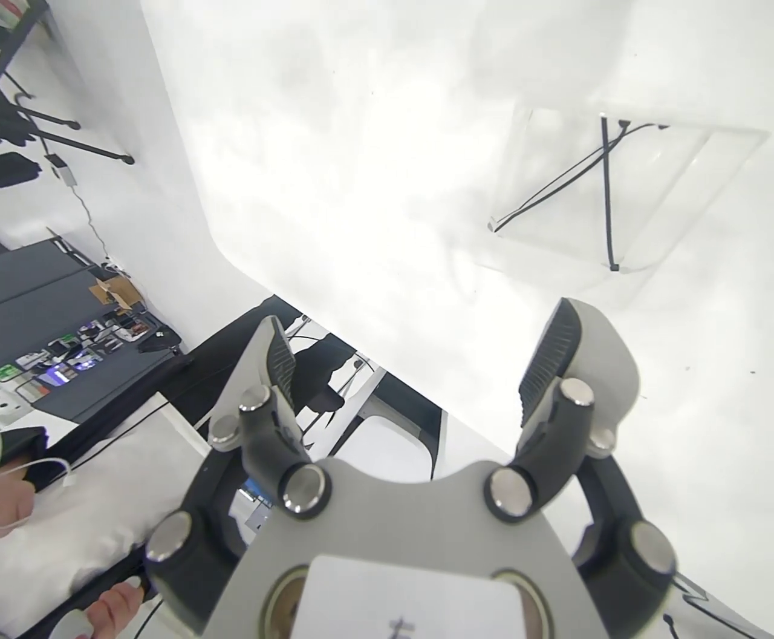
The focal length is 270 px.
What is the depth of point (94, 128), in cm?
162.3
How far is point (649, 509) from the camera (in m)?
0.317
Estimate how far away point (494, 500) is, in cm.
5.4
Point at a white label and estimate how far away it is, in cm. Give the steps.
Location: (351, 598)
Opposite edges: (302, 597), (519, 597)
Size in pixels = 519 - 302 = 217 px
Physical size ≈ 3.6 cm
Distance = focal length × physical size / size in pixels = 270 × 3.6 / 217 = 4.5 cm
